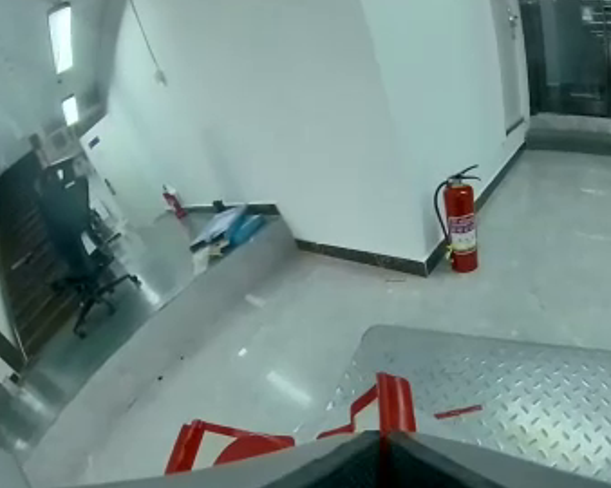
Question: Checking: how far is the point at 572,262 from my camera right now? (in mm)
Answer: Maybe 844 millimeters.

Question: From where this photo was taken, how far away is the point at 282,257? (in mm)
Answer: Around 1906 millimeters.

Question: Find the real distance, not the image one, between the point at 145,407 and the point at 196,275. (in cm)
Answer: Best guess: 77.7 centimeters.

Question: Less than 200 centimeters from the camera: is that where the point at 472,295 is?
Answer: yes

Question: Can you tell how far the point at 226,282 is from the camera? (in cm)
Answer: About 169.3 centimeters.

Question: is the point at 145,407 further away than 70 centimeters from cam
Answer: yes

